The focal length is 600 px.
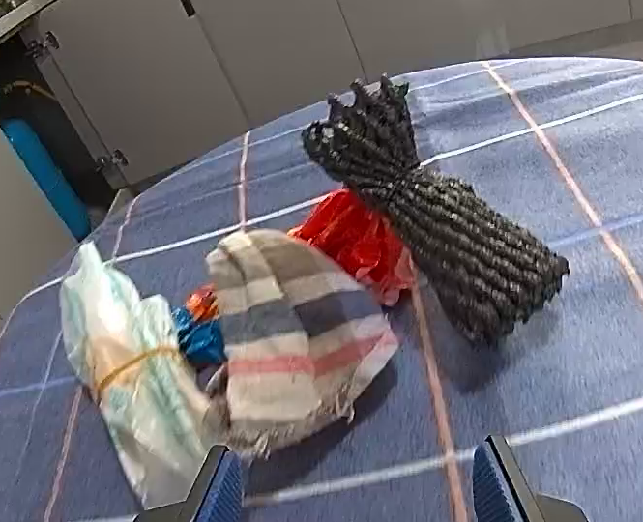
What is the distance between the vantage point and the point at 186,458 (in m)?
0.19

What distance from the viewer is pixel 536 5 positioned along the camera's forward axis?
1.54 m

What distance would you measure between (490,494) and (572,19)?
1.80m

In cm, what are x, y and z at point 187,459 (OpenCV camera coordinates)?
(-4.6, 6.7, 19.3)

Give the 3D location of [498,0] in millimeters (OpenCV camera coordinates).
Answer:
(494, -752, 1543)

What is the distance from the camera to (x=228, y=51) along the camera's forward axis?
1.64m

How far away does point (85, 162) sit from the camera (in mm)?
1829

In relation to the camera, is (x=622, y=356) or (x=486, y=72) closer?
(x=622, y=356)

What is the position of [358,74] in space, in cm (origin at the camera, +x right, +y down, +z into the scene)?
(10.4, -54.7, 169.6)

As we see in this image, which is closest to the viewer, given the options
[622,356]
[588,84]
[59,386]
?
[622,356]

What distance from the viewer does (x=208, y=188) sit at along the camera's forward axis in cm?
39.9

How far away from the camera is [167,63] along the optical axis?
1.64 m

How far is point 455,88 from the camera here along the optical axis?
0.38 metres

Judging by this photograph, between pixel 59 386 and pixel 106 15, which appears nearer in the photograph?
pixel 59 386

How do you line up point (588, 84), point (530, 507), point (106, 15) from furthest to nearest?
point (106, 15) → point (588, 84) → point (530, 507)

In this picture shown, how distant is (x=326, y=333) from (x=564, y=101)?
21.8cm

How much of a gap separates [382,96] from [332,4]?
58.15 inches

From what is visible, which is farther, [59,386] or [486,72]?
[486,72]

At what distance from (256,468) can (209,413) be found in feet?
0.12

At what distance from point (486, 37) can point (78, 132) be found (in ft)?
4.19

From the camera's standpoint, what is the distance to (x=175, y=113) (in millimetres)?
1747

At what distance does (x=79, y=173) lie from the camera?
6.026ft

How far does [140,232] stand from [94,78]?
4.883 ft
